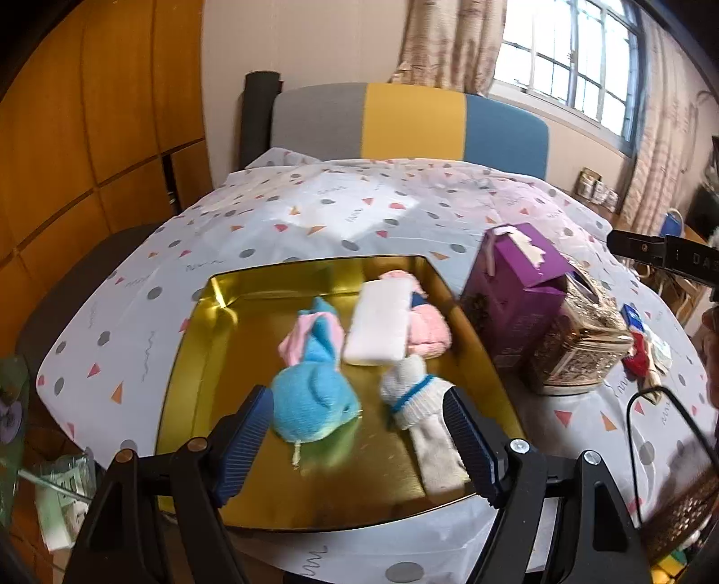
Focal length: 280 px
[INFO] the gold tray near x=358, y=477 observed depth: 198 mm
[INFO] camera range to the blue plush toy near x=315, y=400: 178 mm
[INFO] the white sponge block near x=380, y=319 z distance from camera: 277 mm
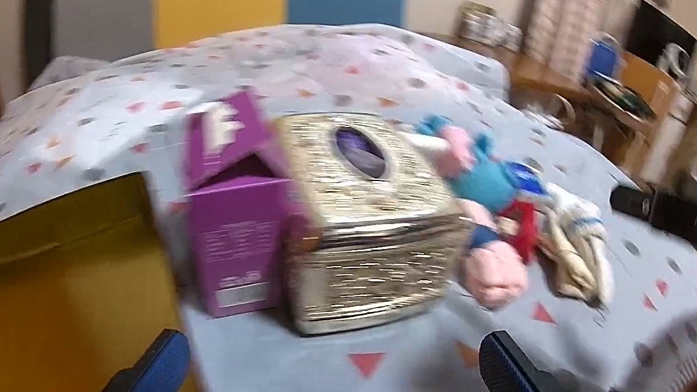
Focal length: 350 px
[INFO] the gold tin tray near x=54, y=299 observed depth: 250 mm
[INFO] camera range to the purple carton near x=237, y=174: 199 mm
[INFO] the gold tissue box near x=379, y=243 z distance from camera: 212 mm
